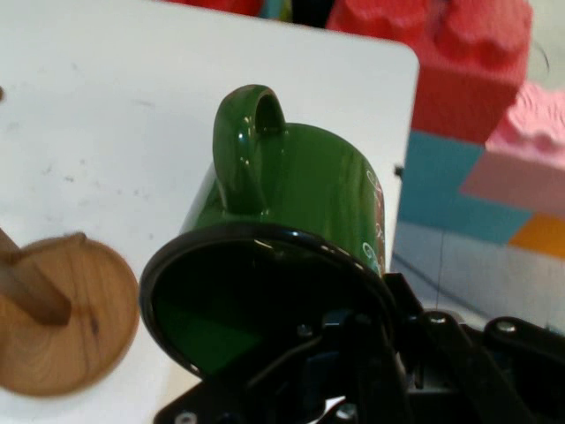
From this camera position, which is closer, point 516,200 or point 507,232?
point 516,200

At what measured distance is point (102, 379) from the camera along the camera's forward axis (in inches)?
18.31

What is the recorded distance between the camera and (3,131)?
59.4 cm

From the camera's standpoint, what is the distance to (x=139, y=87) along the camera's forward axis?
63.3 centimetres

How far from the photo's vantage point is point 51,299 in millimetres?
435

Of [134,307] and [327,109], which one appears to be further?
[327,109]

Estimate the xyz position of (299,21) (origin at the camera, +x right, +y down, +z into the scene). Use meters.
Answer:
(0.033, -0.380, 1.073)

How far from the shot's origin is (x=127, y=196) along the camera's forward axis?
1.828ft

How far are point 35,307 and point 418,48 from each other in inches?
25.87

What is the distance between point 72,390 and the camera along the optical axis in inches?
18.00

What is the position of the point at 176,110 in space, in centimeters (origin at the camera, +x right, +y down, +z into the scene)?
(-12.3, -11.6, 61.8)

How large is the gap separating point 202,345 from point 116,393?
30.6 centimetres

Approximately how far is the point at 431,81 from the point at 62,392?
0.682m

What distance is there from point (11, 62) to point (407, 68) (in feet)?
1.576

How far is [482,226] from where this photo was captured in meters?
1.254

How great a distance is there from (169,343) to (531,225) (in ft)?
3.859

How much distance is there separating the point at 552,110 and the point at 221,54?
0.637 metres

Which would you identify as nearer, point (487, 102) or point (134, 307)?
point (134, 307)

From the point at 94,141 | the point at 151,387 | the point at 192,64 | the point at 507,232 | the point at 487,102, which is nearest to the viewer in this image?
the point at 151,387

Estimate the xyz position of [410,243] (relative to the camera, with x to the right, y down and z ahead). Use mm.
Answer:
(327, 82, 1369)

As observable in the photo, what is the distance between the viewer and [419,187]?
3.778 feet

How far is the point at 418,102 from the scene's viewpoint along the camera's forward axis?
0.904 metres

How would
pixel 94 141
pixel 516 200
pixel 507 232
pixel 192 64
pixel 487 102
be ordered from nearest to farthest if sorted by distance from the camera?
pixel 94 141 < pixel 192 64 < pixel 487 102 < pixel 516 200 < pixel 507 232
